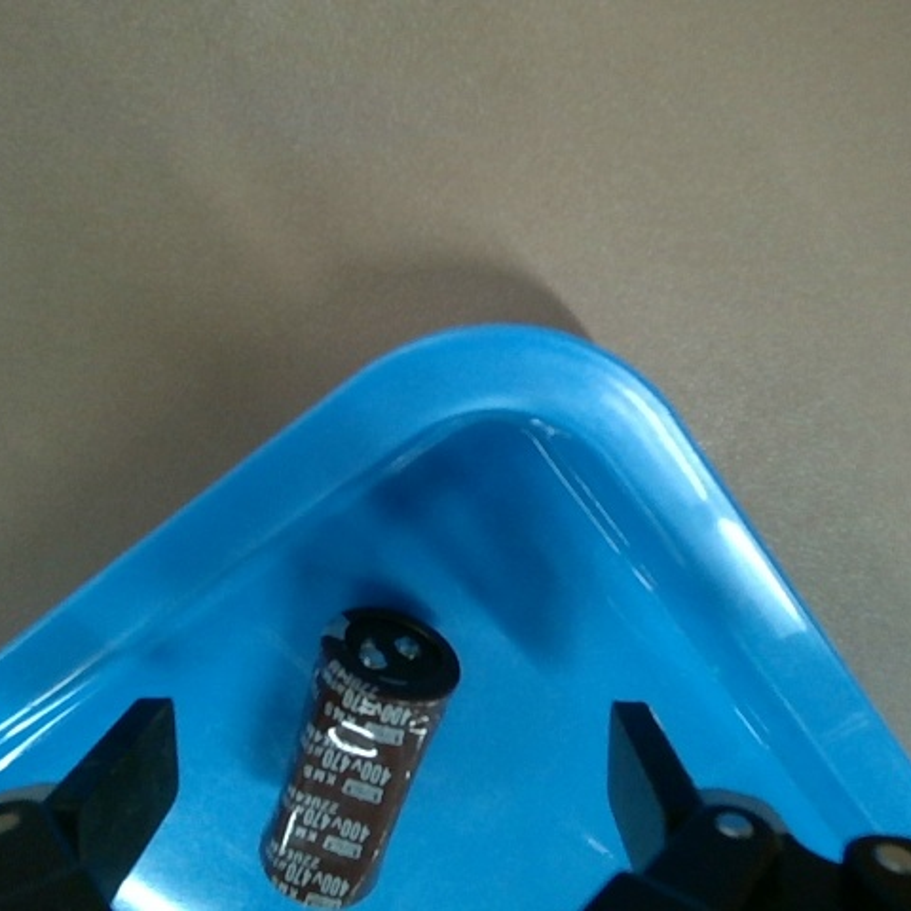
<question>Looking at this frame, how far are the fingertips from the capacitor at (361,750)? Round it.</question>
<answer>2 centimetres</answer>
